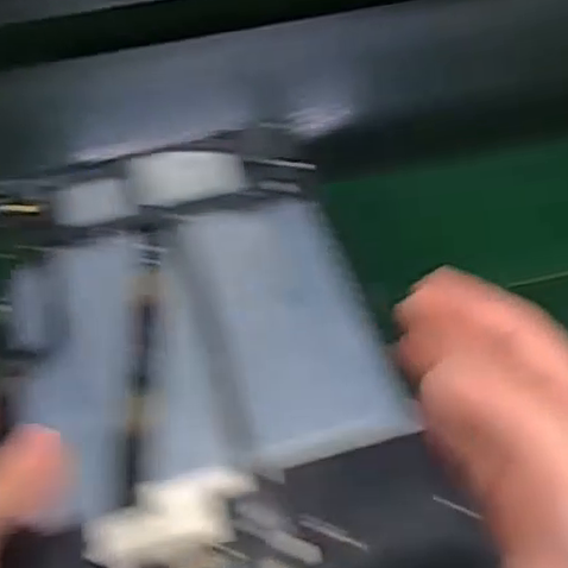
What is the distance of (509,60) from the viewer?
1510mm

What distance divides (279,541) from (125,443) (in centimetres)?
6.8

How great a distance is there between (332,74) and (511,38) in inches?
13.88

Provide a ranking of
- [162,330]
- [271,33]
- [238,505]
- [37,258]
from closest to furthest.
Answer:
[238,505]
[162,330]
[37,258]
[271,33]

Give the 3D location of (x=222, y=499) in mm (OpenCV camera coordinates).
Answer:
(-20, 71, 254)

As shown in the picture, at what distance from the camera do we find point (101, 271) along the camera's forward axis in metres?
0.340

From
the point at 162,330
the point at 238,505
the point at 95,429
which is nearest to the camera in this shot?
the point at 238,505

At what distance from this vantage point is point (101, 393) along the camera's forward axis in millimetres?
291

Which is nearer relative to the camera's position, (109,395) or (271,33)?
(109,395)

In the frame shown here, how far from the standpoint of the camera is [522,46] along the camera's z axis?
1.493m

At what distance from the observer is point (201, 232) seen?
0.352 m

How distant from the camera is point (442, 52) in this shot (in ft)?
5.038

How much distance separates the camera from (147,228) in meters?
0.359

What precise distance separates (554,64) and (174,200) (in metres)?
1.295

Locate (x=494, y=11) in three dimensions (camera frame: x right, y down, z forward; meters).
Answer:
(0.405, -0.524, 1.490)

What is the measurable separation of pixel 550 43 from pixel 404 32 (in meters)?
0.277

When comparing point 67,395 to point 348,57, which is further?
point 348,57

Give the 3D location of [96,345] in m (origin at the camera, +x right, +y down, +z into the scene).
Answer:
(-0.075, 0.025, 0.310)

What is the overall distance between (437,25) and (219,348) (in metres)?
1.366

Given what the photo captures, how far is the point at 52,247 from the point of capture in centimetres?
35.1

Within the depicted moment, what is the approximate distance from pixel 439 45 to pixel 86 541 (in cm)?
143.9

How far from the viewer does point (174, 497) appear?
0.259 metres
